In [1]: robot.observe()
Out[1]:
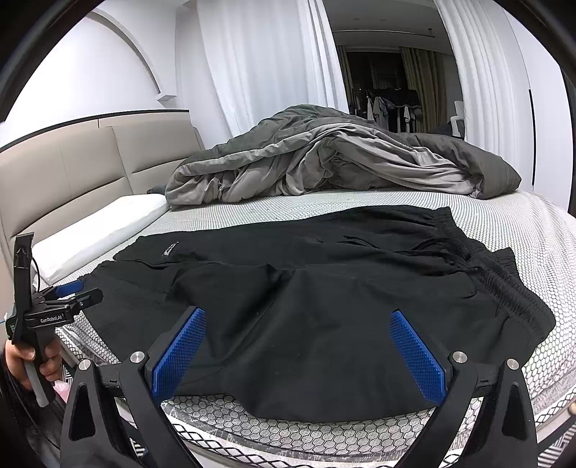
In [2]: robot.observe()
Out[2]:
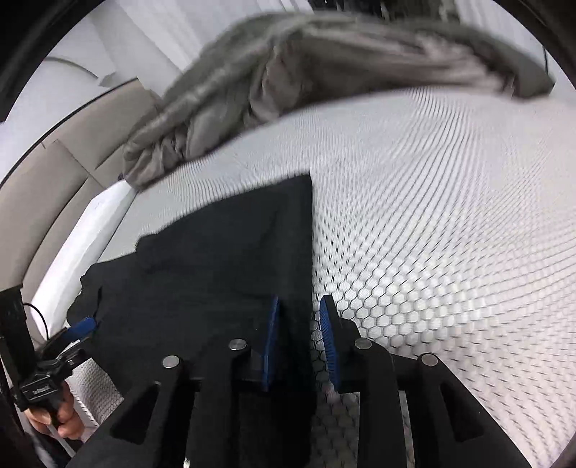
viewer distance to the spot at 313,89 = 48.0 cm
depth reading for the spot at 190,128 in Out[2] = 49.5 cm
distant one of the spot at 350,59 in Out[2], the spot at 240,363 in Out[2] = The spot at 350,59 in Out[2]
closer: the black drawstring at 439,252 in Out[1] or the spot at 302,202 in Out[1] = The black drawstring at 439,252 in Out[1]
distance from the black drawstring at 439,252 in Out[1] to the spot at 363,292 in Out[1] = 15.8 cm
